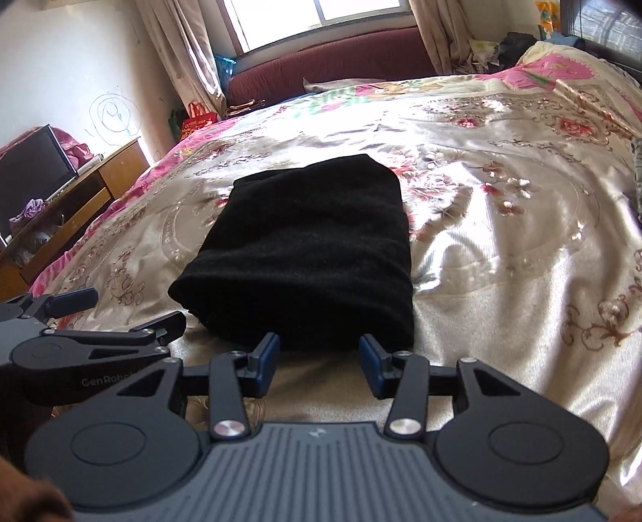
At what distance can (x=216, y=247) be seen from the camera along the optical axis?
272 mm

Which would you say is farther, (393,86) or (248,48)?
(248,48)

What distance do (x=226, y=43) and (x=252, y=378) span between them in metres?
2.71

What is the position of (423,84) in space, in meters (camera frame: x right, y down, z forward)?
(0.386, -0.679, 0.890)

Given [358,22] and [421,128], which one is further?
[358,22]

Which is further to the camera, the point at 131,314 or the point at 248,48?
the point at 248,48

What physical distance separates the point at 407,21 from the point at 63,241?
249.8cm

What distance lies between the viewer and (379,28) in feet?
5.33

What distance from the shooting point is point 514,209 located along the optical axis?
282 millimetres

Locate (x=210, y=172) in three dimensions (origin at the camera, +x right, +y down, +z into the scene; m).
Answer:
(-0.243, -0.222, 0.624)

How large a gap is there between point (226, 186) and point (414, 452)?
0.56m

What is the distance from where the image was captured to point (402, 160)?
442 millimetres

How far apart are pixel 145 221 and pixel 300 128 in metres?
0.46

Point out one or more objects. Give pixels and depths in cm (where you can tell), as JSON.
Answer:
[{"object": "pants", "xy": [309, 249], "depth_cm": 24.0}, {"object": "bedspread", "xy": [502, 241], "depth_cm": 25.2}, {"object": "dark screen", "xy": [40, 169]}]

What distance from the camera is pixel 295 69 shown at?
1.84m

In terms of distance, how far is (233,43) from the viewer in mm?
1863

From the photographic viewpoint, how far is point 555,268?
8.11 inches

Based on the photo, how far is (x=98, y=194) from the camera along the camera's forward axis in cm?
114.1
